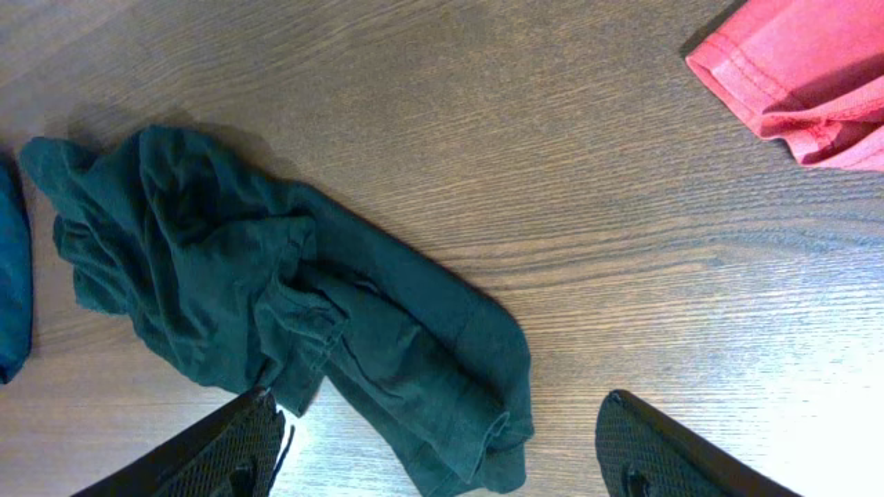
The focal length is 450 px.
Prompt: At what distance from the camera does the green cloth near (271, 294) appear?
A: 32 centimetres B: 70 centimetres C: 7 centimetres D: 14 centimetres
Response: A: 32 centimetres

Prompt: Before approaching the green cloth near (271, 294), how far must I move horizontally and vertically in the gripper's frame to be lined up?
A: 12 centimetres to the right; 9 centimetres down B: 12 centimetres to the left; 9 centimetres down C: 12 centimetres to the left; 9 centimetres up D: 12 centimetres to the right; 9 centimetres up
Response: B: 12 centimetres to the left; 9 centimetres down

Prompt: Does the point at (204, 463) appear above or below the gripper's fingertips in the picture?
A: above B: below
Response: B: below

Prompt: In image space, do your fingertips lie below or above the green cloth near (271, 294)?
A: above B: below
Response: B: below

